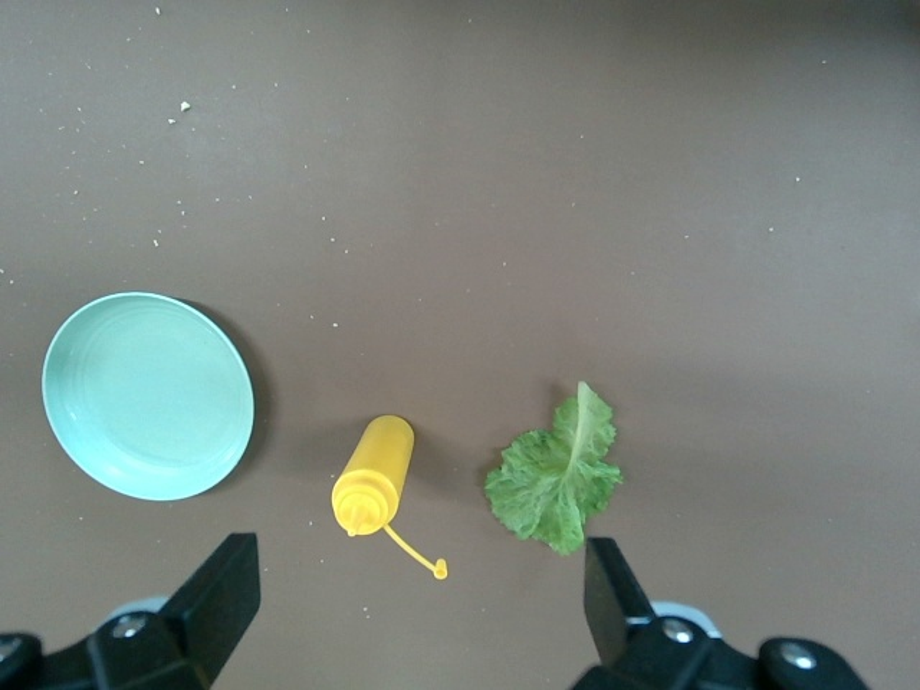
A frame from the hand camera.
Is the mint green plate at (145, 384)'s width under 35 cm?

yes

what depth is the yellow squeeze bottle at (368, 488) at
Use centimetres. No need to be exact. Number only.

38

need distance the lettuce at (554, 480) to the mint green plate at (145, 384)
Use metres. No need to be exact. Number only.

0.39

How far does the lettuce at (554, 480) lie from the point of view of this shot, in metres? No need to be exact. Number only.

0.51

